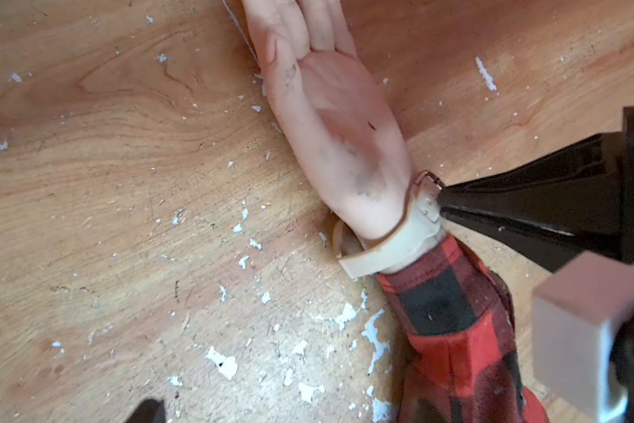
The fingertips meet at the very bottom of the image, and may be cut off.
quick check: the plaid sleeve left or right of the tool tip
right
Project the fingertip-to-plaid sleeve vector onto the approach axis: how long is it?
0.123 m
